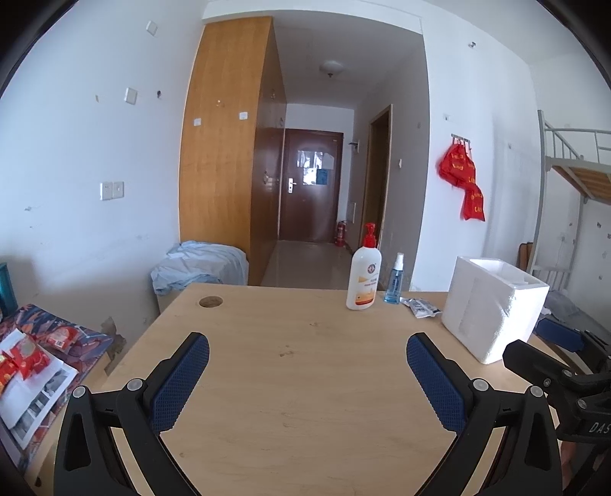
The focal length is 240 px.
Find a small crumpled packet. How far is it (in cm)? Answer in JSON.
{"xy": [422, 306], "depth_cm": 52.0}
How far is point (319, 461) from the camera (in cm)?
19.1
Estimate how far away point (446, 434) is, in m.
0.206
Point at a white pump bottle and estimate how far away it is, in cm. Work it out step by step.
Location: (364, 280)
Opposite edges: (358, 310), (372, 223)
Size in pixels = √((372 - 358)² + (310 - 223)²) = 88 px
Actual size ≈ 19.7 cm
Distance = focal length · actual size / size in pixels = 240 · 19.7 / 88 = 53.7 cm
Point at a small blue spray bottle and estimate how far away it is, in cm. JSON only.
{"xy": [395, 280], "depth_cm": 54.8}
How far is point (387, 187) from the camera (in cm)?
225.7
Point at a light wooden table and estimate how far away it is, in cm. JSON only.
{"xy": [305, 381], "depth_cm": 31.5}
